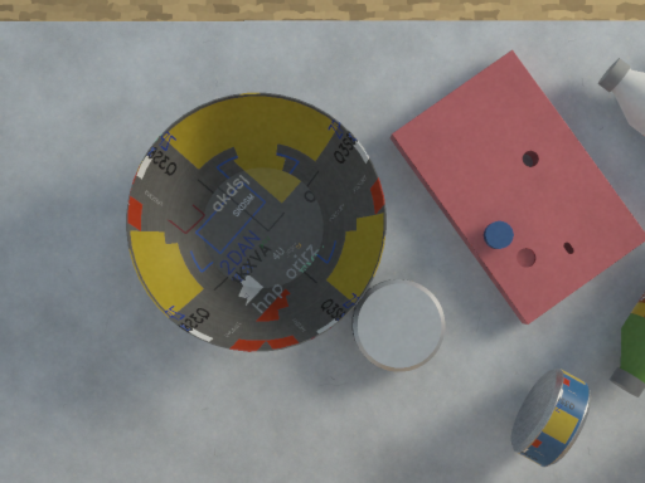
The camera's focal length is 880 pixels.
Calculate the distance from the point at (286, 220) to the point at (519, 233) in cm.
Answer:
22 centimetres
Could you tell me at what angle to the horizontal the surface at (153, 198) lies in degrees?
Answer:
60 degrees
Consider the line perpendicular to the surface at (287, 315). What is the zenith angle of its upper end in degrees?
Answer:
54 degrees
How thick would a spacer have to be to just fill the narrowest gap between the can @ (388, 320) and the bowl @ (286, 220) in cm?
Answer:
3 centimetres
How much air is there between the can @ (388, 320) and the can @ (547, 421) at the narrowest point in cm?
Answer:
10 centimetres
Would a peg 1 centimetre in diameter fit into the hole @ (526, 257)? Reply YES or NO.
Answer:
YES
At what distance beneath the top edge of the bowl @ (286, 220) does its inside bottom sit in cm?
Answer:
8 centimetres
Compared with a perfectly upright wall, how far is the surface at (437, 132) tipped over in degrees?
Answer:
90 degrees
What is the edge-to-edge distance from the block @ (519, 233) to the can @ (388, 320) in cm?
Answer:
6 centimetres
